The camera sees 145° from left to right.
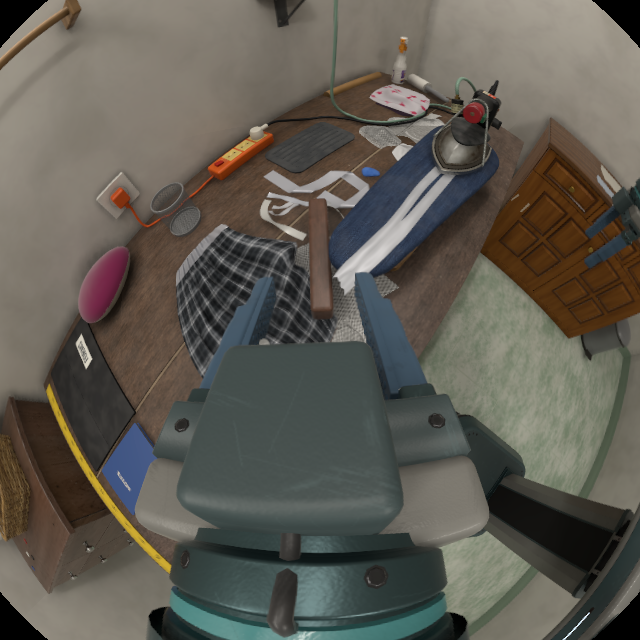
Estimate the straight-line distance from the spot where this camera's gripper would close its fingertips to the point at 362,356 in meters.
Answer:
0.124

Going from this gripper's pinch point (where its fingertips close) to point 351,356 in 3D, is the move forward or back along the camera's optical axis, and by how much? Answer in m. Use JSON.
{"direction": "back", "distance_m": 0.120}

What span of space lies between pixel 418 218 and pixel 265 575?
1.389ft

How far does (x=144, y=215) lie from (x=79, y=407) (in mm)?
508

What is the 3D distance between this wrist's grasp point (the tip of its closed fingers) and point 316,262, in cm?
23.8

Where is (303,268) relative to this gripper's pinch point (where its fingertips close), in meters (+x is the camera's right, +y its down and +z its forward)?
(-0.026, -0.070, 0.283)

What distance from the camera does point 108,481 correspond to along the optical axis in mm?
335

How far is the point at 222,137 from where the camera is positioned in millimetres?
529

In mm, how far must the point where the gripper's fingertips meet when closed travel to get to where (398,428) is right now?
124

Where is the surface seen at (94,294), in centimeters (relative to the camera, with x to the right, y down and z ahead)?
(-48.2, -5.5, 38.8)

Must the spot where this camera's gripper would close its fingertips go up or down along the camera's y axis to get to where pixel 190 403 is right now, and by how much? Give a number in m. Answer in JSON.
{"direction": "down", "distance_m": 0.047}

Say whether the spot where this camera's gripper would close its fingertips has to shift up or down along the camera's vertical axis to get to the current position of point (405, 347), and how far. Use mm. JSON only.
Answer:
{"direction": "down", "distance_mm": 34}

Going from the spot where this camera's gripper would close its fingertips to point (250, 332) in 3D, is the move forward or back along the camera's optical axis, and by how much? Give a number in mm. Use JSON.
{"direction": "back", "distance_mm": 56}

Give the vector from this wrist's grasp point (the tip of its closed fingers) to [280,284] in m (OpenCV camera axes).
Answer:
(-0.062, -0.036, 0.246)

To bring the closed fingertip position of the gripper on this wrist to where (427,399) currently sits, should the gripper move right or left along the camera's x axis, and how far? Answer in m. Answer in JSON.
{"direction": "right", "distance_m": 0.033}

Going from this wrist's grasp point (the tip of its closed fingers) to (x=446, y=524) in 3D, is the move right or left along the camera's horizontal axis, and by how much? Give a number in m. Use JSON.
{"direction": "right", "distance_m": 0.028}

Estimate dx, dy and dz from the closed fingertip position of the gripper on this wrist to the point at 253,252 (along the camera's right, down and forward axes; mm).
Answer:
(-116, -98, 265)

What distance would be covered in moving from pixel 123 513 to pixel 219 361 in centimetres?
62.5

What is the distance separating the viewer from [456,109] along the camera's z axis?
0.378 m

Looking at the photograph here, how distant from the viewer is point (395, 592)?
0.066 ft
